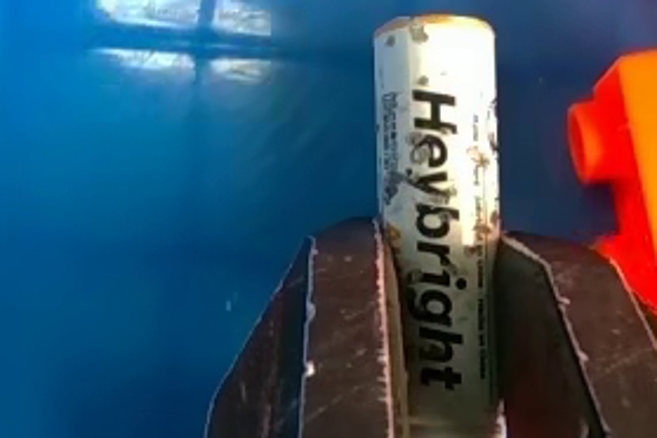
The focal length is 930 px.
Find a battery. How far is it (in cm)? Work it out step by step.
Position in the image: (434, 60)
Opposite edges: (388, 234), (499, 230)
Span in the image = √((499 − 388)² + (234 − 230)²) = 111 px
Actual span ≈ 1.3 cm
Distance = focal length × actual span / span in the image = 930 × 1.3 / 111 = 10.9 cm
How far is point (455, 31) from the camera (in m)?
0.108
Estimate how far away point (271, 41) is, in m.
0.111
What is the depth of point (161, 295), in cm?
10.9
